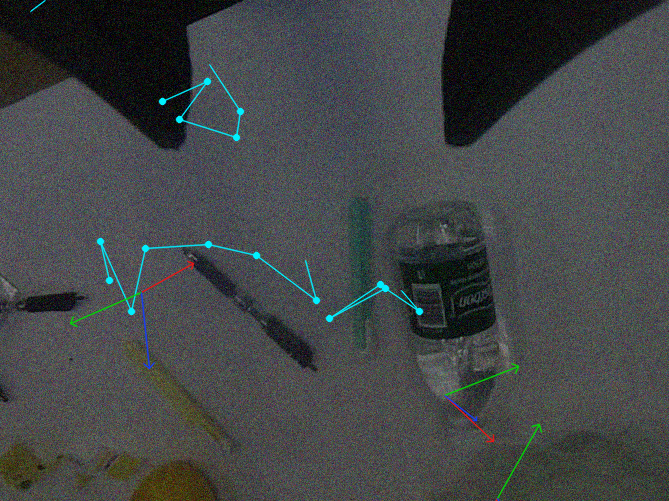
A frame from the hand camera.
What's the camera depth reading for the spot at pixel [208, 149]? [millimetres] 444
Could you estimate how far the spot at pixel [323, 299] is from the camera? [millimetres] 458
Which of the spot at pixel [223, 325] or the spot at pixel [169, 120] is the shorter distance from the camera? spot at pixel [169, 120]
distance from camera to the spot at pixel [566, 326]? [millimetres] 431
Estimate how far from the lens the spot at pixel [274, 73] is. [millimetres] 421
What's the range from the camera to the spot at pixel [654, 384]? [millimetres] 431
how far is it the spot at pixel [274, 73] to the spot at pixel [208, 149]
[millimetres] 77
